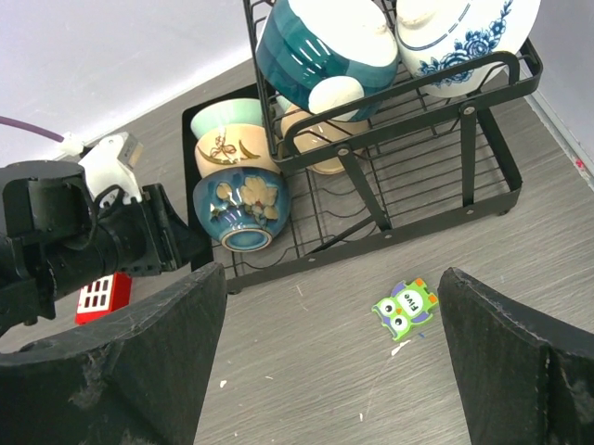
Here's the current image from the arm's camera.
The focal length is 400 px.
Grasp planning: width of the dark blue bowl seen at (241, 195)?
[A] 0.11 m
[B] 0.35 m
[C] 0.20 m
A

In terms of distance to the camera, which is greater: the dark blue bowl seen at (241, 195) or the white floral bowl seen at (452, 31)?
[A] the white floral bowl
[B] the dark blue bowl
B

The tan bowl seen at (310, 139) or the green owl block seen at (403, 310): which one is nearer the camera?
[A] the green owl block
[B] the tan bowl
B

